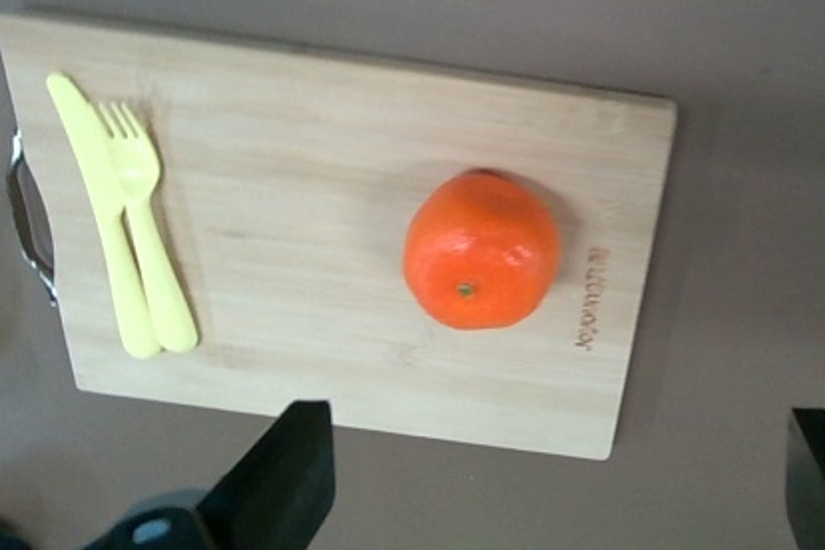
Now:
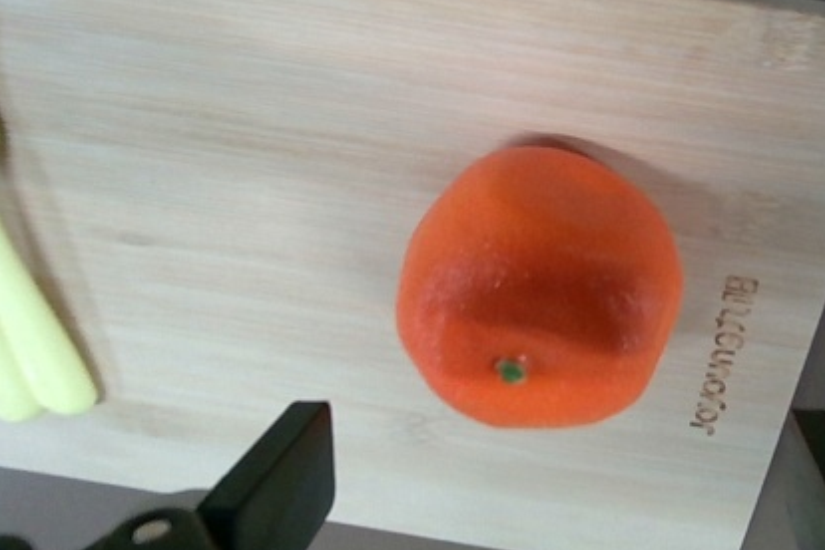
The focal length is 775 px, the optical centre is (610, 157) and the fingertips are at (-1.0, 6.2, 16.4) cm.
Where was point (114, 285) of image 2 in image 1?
[218, 265]
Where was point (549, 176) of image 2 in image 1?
[484, 189]
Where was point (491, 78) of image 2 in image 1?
[452, 137]
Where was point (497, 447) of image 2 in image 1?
[456, 365]
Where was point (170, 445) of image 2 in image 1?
[240, 375]
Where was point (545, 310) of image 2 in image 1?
[482, 257]
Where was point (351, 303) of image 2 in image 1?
[367, 271]
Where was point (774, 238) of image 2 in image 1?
[614, 224]
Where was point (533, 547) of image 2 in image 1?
[478, 438]
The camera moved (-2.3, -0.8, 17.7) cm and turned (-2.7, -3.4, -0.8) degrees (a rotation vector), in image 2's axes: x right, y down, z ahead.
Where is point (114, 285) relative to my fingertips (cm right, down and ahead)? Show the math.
Match in image 1: (218, 265)
Lens distortion: small
With the camera's turn undone = (218, 265) rotated by (2.7, 3.4, 0.8) degrees = (275, 221)
Disparity in x = 275 - 114 = 161 px
Pixels from centre = 275 - 610 = -335 px
Depth = (focal length * move right - pixels from centre * move ahead) / disparity = (775 * (-2.3) - (-335) * 17.7) / 161 = (-1782.5 - (-5929.5)) / 161 = 4147 / 161 = 25.8 cm
Right of the camera: about -16.7 cm
Down from the camera: about 4.3 cm
From the fingertips = (right, down, depth) - fingertips = (-16.7, 4.3, 25.8) - (-1.0, 6.2, 16.4) = (-15.7, -1.9, 9.4) cm
Between the fingers? no
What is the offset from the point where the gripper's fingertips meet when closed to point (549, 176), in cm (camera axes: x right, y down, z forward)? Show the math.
Match in image 1: (484, 189)
Lens distortion: small
With the camera's turn undone = (484, 189) rotated by (2.7, 3.4, 0.8) degrees = (531, 151)
Disparity in y = 151 - 176 = -25 px
Pixels from centre = 151 - 157 = -6 px
Depth = (focal length * move down - pixels from centre * move ahead) / disparity = (775 * (-0.8) - (-6) * 17.7) / (-25) = (-620 - (-106.2)) / (-25) = -513.8 / (-25) = 20.6 cm
Right of the camera = (x - centre x) * depth / focal length = (549 - 610) * 20.6 / 775 = -1.6 cm
Down from the camera = (y - centre y) * depth / focal length = (176 - 157) * 20.6 / 775 = 0.5 cm
From the fingertips = (right, down, depth) - fingertips = (-1.6, 0.5, 20.6) - (-1.0, 6.2, 16.4) = (-0.6, -5.7, 4.2) cm
Between the fingers? no
